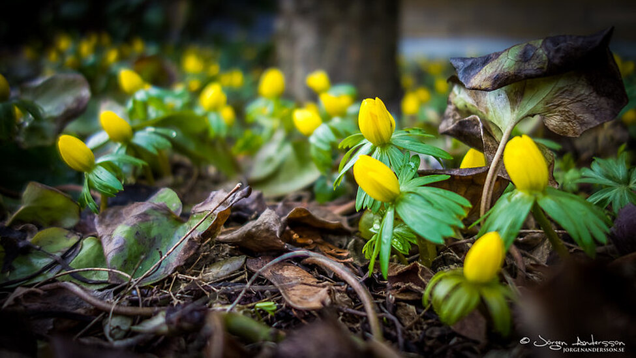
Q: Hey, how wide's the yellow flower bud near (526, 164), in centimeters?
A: 1.3 cm
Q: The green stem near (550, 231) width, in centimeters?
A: 0.4 cm
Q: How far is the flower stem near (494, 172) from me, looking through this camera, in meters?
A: 0.197 m
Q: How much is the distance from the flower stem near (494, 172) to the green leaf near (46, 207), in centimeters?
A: 21.1 cm
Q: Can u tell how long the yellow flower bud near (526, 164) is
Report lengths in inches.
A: 0.8 in
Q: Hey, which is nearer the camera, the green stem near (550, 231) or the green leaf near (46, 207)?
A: The green stem
